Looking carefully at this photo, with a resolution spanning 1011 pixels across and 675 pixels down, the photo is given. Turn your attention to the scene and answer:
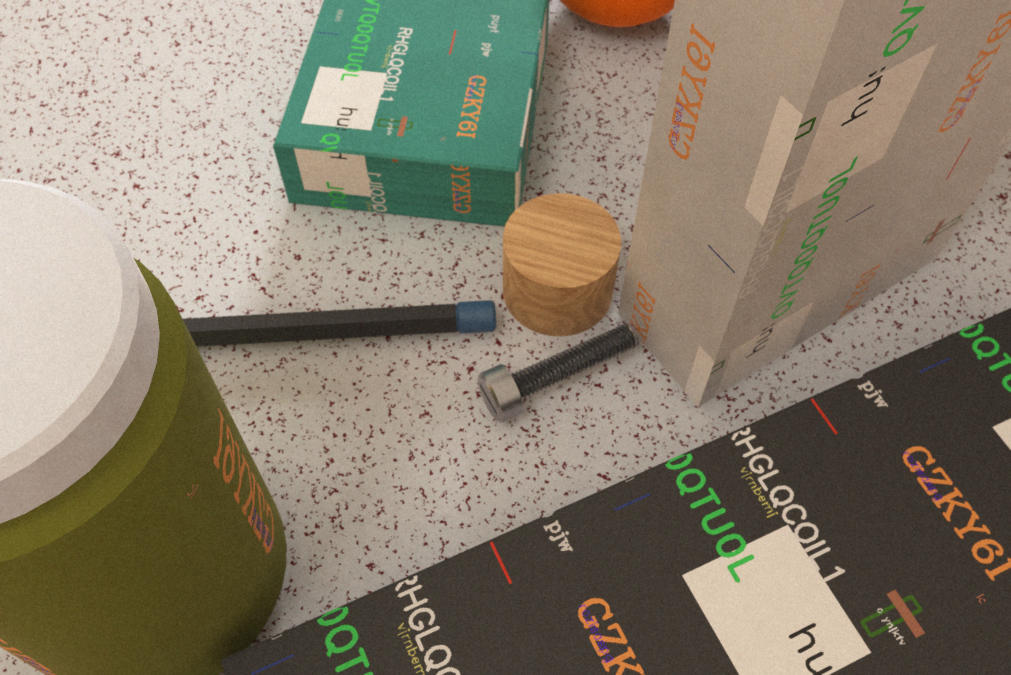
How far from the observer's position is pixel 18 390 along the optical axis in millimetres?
148

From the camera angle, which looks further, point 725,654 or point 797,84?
point 725,654

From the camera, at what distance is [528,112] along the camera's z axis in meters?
0.31

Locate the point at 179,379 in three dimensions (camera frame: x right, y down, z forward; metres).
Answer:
(-0.056, 0.007, 0.171)

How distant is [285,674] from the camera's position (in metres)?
0.22

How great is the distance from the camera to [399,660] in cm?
22.0

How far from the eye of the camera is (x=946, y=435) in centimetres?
24.9

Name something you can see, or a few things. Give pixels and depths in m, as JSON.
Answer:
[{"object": "pencil", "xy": [343, 323], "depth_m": 0.288}, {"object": "cylinder", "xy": [559, 264], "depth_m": 0.279}]

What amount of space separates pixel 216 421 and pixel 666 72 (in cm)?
12.0

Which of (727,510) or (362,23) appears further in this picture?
(362,23)

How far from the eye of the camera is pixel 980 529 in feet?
0.78

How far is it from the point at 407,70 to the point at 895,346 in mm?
172

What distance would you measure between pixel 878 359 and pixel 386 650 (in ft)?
0.55

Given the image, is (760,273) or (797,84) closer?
(797,84)

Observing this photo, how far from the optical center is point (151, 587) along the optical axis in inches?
7.36

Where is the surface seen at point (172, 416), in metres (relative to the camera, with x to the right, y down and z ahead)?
(-0.056, 0.013, 0.168)

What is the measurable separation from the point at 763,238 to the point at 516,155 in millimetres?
101

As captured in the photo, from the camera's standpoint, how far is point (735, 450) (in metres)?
0.25
